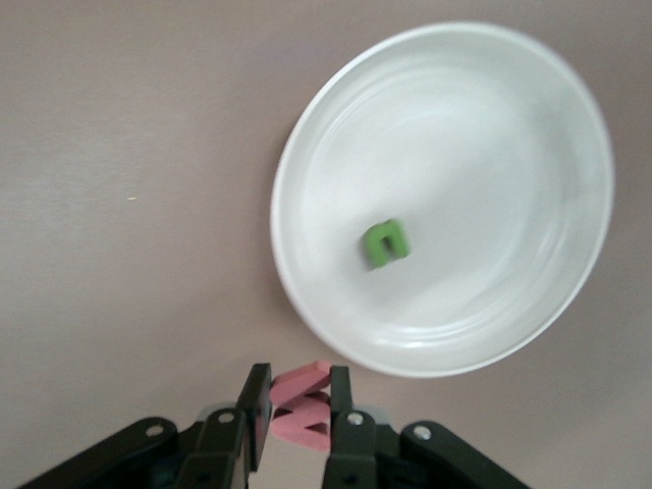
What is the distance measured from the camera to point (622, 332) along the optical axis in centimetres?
28.4

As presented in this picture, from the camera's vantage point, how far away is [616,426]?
0.30 meters

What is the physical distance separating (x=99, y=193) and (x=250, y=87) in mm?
103

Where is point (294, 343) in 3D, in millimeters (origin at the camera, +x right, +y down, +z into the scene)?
(-22, 64, 257)

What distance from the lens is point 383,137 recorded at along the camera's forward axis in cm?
22.4

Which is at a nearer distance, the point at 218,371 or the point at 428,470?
the point at 428,470

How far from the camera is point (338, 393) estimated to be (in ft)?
0.44

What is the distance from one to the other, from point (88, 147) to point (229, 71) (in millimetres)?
87

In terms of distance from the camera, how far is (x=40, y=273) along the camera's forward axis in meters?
0.23

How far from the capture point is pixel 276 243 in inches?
8.30

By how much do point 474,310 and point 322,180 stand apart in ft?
0.43

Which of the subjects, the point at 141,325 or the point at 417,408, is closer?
the point at 141,325

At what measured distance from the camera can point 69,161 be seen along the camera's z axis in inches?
8.40

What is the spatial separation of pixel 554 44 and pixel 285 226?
0.19m

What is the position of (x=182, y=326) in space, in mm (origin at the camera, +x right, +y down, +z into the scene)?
(-91, 50, 245)

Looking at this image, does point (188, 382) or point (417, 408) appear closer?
point (188, 382)

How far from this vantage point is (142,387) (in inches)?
9.91

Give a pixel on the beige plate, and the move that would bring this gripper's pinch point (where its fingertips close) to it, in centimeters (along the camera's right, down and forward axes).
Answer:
(530, 112), offset (12.7, -13.7, 6.1)
